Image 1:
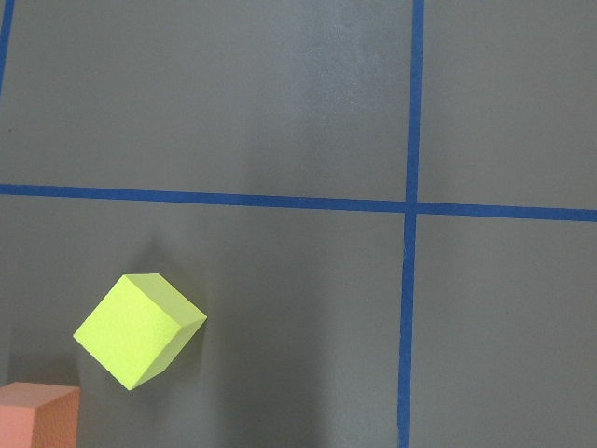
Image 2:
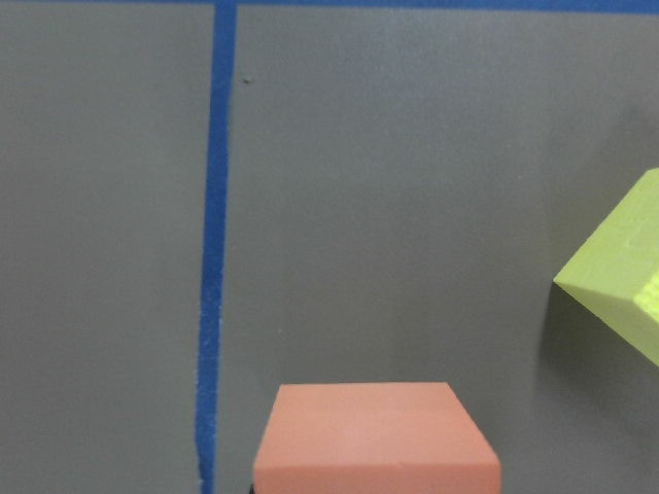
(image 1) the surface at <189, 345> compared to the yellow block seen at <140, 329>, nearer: the yellow block seen at <140, 329>
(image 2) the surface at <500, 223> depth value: 20 cm
